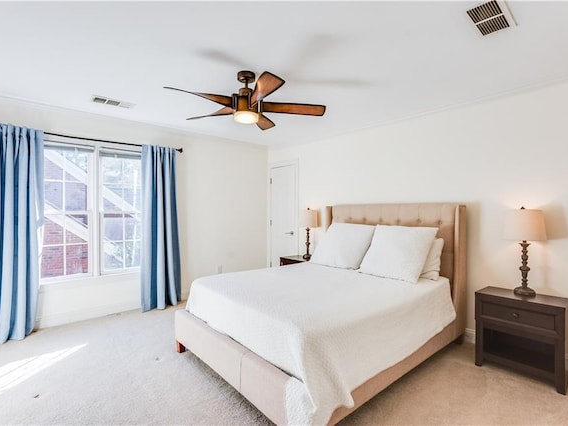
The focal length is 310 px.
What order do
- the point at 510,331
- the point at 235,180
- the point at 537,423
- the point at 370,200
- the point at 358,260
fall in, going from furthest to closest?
the point at 235,180
the point at 370,200
the point at 358,260
the point at 510,331
the point at 537,423

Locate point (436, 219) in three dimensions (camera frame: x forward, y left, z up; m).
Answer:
(3.26, -1.55, -0.07)

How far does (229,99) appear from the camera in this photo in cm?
247

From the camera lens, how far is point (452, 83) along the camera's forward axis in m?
2.73

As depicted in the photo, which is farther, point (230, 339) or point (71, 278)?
point (71, 278)

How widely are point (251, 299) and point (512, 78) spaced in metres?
2.73

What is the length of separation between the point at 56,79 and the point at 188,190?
213 centimetres

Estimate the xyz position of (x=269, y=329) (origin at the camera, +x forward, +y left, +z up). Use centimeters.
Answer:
(191, 9, -71)

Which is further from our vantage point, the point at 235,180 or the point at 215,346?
the point at 235,180

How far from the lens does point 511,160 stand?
2.92 meters

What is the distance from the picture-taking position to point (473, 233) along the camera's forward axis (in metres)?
3.15

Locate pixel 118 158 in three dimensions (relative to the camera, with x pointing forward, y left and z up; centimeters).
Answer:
(391, 210, 69)

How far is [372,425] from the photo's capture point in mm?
1894

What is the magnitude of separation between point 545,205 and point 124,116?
14.2 feet

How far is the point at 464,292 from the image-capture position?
3.14 meters

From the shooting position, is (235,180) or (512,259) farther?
(235,180)

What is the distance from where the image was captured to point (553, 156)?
2.70 metres

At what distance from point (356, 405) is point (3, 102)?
4.10 m

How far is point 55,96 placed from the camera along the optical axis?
9.80 ft

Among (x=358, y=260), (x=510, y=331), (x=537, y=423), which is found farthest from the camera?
(x=358, y=260)

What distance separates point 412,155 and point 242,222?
9.05 ft

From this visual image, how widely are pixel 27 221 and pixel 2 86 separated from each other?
1.29m

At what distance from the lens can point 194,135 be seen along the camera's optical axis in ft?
14.8
